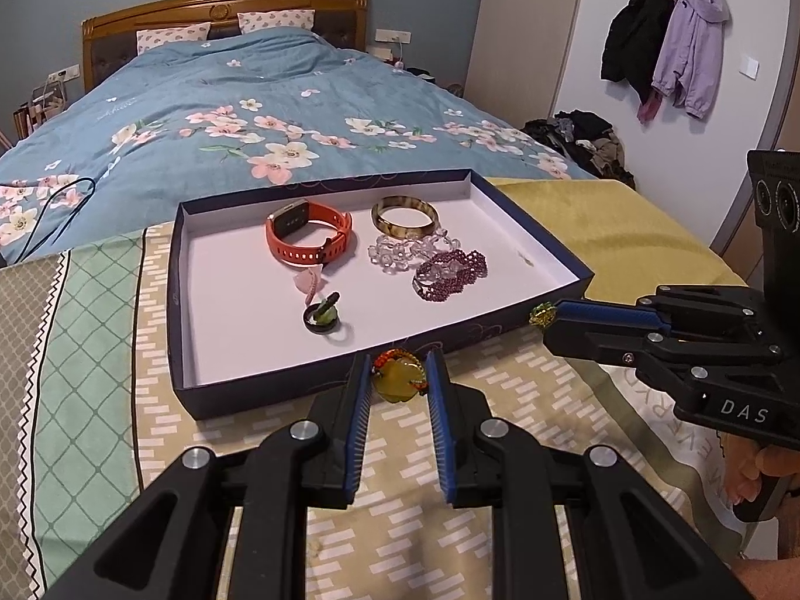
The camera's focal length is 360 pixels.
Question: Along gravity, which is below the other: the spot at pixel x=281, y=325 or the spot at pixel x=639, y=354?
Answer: the spot at pixel x=281, y=325

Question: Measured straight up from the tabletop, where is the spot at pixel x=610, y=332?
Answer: ~0.086 m

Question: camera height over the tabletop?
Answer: ~0.178 m

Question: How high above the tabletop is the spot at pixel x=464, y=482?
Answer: ~0.103 m

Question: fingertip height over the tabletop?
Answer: ~0.068 m

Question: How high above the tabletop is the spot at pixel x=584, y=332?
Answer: ~0.080 m

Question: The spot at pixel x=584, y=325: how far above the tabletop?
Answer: ~0.083 m

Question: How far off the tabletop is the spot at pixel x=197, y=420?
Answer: ~0.000 m

